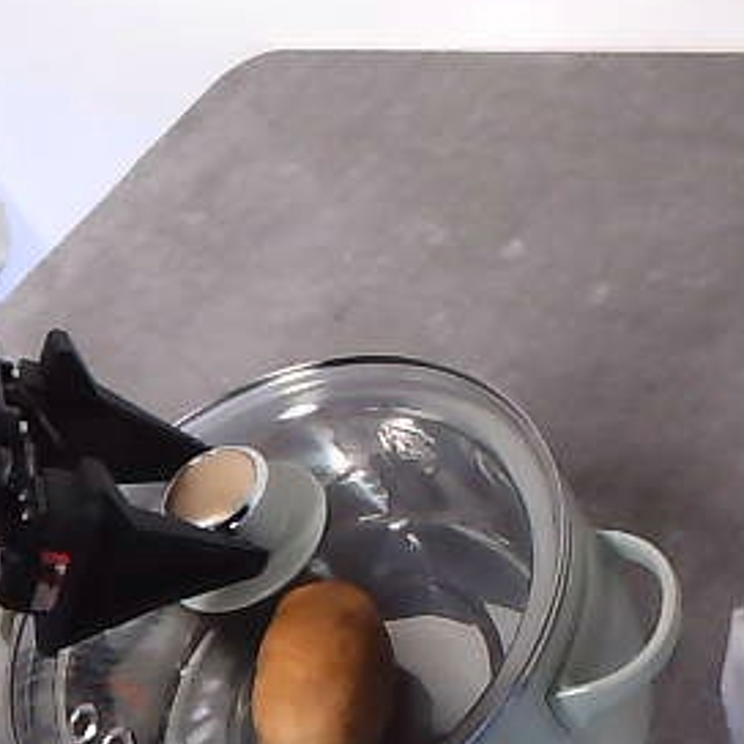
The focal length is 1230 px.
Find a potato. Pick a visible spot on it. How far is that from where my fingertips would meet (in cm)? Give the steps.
Where the fingertips would meet: pixel (310, 677), depth ≈ 13.4 cm
Potato: pixel (324, 676), depth ≈ 48.3 cm
Ahead = object depth - fingertip depth = 48.3 - 13.4 = 34.9 cm
Right of the fingertips ≈ 0.5 cm
Down from the fingertips ≈ 6.8 cm
Distance = √(ahead² + right² + down²) = √(34.9² + 0.5² + 6.8²) = 35.6 cm
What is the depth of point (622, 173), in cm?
78.4
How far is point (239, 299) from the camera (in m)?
0.869
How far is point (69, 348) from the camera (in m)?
0.465
